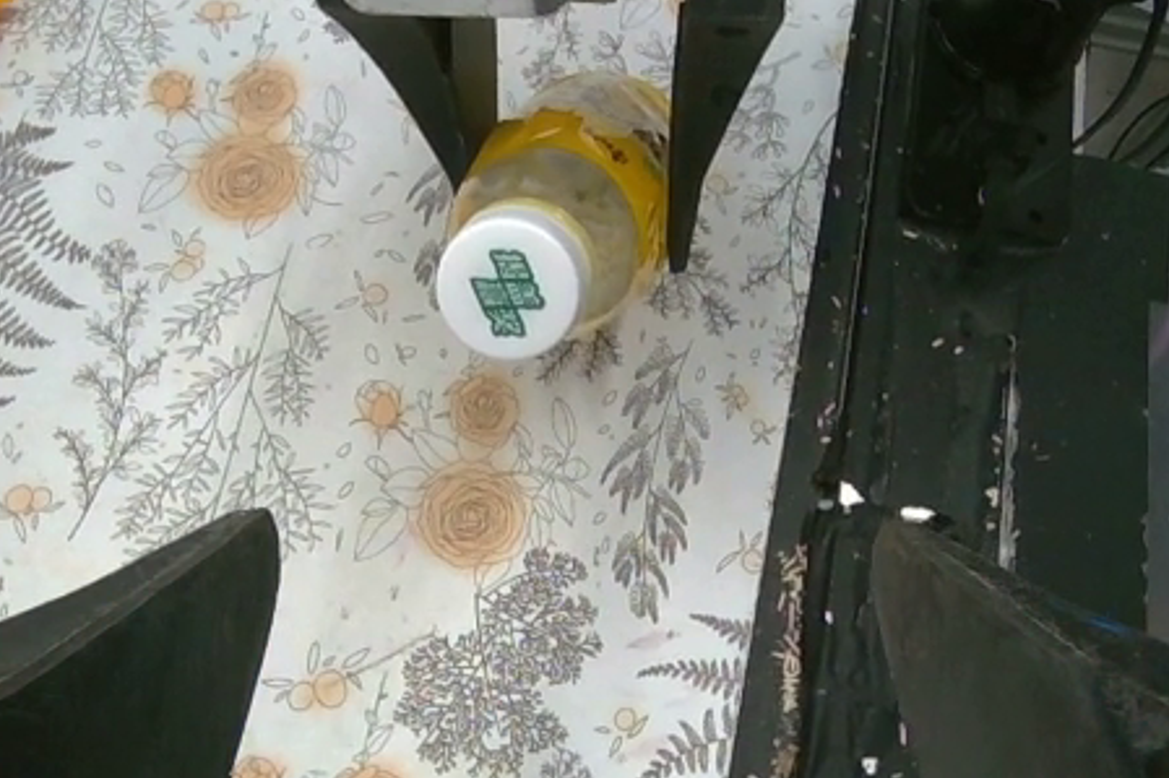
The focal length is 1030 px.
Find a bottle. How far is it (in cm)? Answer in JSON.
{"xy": [558, 214], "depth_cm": 20.3}
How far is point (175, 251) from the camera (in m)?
0.406
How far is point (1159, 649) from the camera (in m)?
0.096
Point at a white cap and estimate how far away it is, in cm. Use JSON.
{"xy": [511, 284], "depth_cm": 20.3}
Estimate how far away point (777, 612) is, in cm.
37.1
